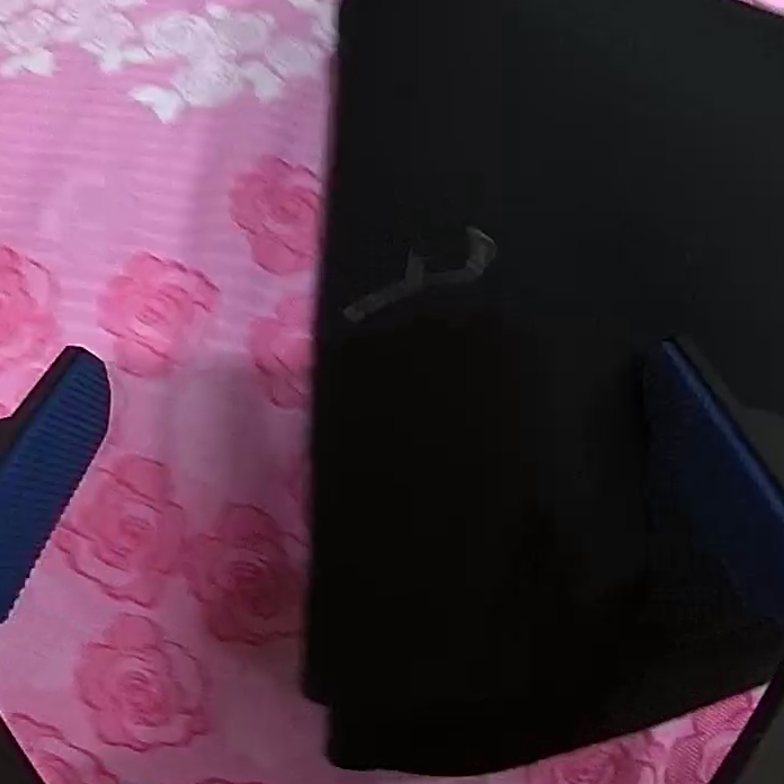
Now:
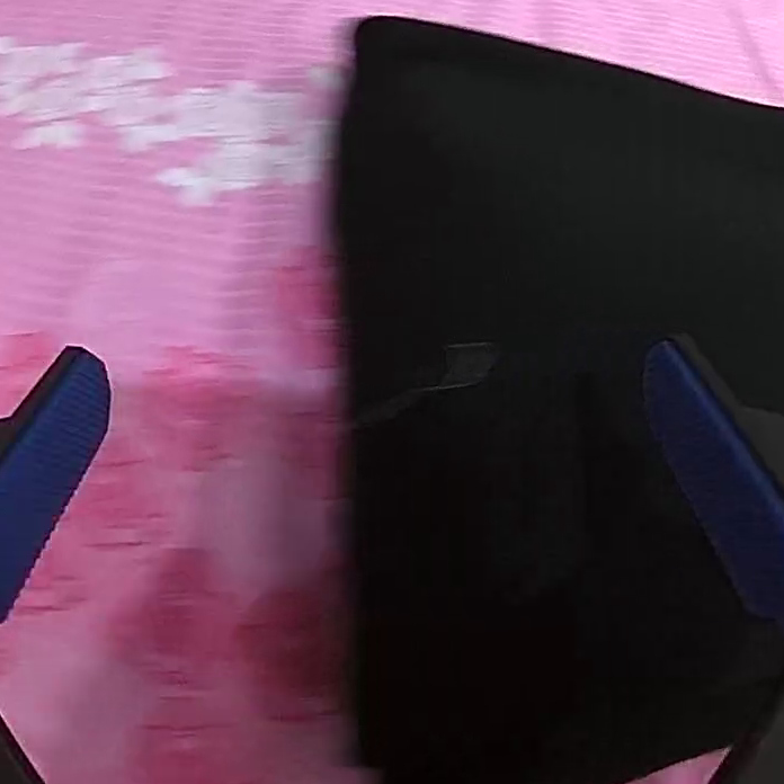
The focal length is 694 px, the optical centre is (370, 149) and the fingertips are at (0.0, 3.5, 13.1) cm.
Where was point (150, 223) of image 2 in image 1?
[118, 139]
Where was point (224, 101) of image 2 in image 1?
[198, 24]
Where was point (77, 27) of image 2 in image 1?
out of view
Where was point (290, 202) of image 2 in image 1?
[256, 114]
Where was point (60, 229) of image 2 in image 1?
[30, 148]
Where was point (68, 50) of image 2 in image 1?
out of view
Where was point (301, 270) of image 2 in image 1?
[264, 178]
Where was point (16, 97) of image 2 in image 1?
out of view
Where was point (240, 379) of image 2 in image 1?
[200, 285]
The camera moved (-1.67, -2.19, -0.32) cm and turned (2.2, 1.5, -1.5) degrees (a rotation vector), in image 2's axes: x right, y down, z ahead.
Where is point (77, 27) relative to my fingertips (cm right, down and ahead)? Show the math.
Same point in image 1: out of view, so can't triangulate
Estimated depth: about 28.9 cm
Right of the camera: about -13.2 cm
Down from the camera: about -5.5 cm
Offset = (right, down, depth) - fingertips = (-13.2, -5.5, 28.9) - (0.0, 3.5, 13.1) = (-13.2, -9.0, 15.8) cm
Is that point where the fingertips would close? no
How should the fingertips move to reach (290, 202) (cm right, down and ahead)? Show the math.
Same point in image 1: (256, 114)
Lens distortion: small
Corrected for the turn = (256, 114) rotated by (-2.2, -1.5, 1.5) degrees = (238, 137)
Disparity in y = 137 - 202 = -65 px
Pixels from centre = 137 - 149 = -12 px
Depth = (focal length * move down - pixels from centre * move ahead) / disparity = (694 * (-2.19) - (-12) * (-0.32)) / (-65) = (-1519.86 - 3.84) / (-65) = -1523.7 / (-65) = 23.4 cm
Right of the camera = (x - centre x) * depth / focal length = (290 - 370) * 23.4 / 694 = -2.7 cm
Down from the camera = (y - centre y) * depth / focal length = (202 - 149) * 23.4 / 694 = 1.8 cm
Offset = (right, down, depth) - fingertips = (-2.7, 1.8, 23.4) - (0.0, 3.5, 13.1) = (-2.7, -1.7, 10.3) cm
Is that point where the fingertips would close? no
